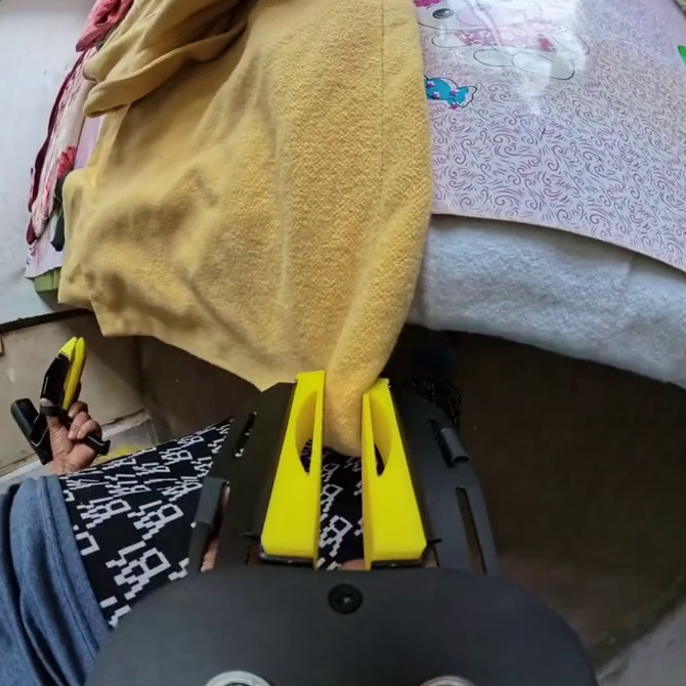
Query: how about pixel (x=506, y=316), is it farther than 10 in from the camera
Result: Nope
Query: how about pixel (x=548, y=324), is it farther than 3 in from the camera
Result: Yep
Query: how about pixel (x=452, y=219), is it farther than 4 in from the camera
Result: Yep
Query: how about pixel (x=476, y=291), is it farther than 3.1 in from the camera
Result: Yep
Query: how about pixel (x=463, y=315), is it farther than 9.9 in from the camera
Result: Nope
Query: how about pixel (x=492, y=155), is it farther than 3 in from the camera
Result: Yep
